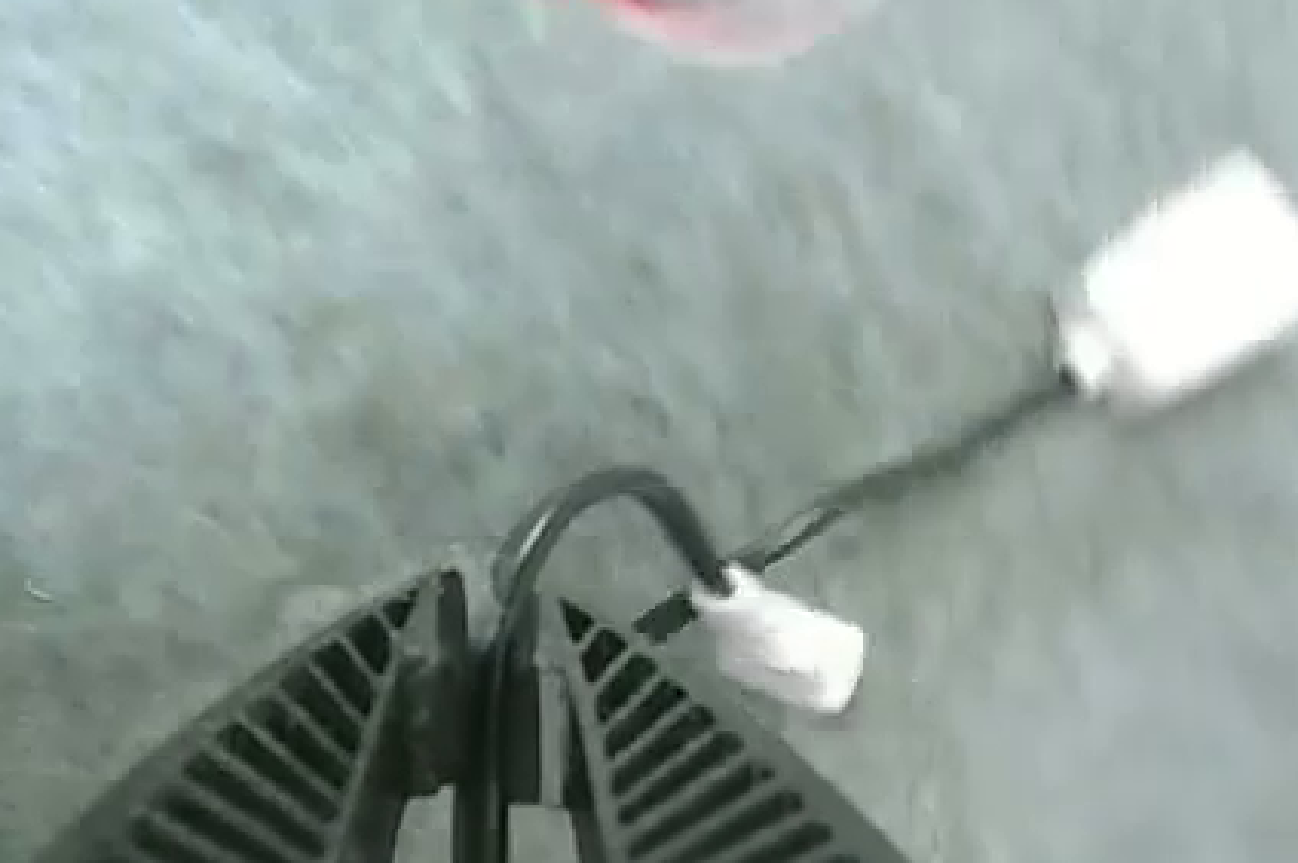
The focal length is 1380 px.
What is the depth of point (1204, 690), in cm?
27.5
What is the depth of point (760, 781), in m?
0.100
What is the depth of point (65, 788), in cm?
21.0
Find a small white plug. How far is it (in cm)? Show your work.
Position in the image: (782, 638)
Opposite edges: (690, 599), (856, 684)
Span in the image = sqrt((856 - 690)^2 + (684 - 599)^2) = 186 px
Physical span: about 3.5 cm
Depth = focal length * physical span / span in the image = 1380 * 3.5 / 186 = 26.0 cm
